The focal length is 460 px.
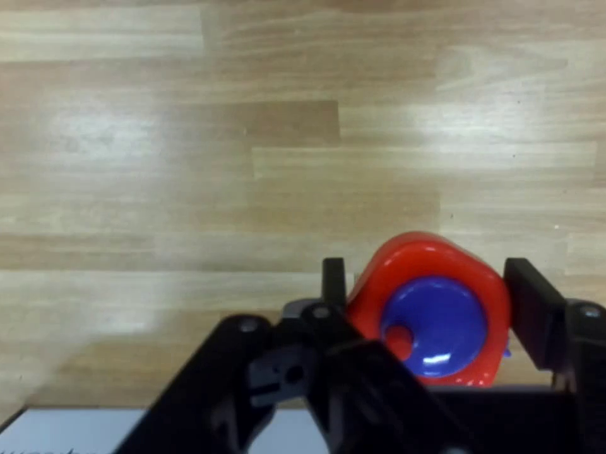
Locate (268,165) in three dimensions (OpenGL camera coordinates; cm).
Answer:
(-2.0, 3.7, -28.1)

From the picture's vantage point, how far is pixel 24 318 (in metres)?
0.342

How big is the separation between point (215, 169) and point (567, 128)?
8.08 inches

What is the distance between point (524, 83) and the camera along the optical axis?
9.66 inches

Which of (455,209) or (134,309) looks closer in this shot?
(455,209)

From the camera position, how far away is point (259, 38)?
25.9 cm

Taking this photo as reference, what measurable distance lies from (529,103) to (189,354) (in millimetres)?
272

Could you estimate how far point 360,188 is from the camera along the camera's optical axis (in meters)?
0.277

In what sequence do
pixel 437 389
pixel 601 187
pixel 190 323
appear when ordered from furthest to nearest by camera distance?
pixel 190 323 > pixel 601 187 > pixel 437 389

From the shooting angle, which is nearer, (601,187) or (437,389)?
(437,389)

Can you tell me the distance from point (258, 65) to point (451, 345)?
18.9cm

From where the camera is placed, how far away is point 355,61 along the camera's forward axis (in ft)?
0.838

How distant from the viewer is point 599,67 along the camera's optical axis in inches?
9.33

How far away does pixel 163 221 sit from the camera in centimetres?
30.3

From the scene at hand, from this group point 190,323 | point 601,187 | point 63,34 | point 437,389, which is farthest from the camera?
point 190,323

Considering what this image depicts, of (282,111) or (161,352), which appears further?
(161,352)

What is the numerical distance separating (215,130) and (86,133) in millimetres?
80

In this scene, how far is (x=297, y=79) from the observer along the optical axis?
0.263 m

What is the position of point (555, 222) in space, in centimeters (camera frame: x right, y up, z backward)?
(15.1, 0.2, -26.5)

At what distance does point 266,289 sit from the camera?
1.007 ft

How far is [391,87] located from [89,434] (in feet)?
1.003

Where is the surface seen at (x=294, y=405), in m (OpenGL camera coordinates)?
(-0.006, -0.127, -0.330)

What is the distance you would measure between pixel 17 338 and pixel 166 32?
241 mm
